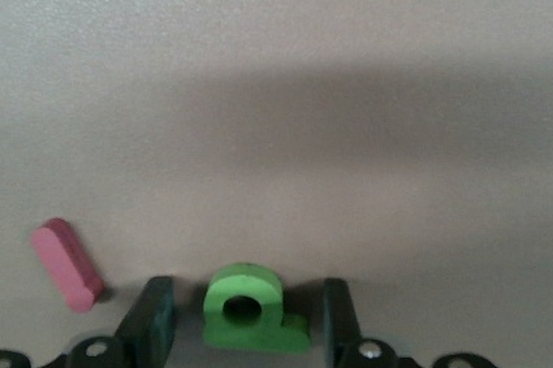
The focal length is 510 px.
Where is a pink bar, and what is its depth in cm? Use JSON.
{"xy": [56, 245], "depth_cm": 14.5}
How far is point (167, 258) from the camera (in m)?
0.15
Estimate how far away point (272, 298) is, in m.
0.15
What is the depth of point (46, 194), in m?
0.15
